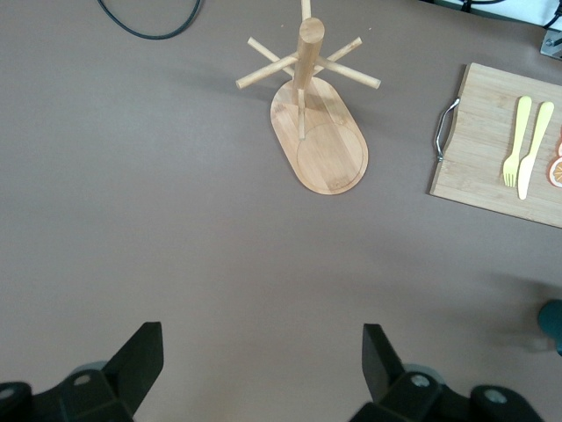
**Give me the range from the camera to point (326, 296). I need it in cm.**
65.3

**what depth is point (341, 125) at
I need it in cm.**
61.0

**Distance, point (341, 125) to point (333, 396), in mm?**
526

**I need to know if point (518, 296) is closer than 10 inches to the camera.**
No

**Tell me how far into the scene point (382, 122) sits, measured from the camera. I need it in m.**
0.619

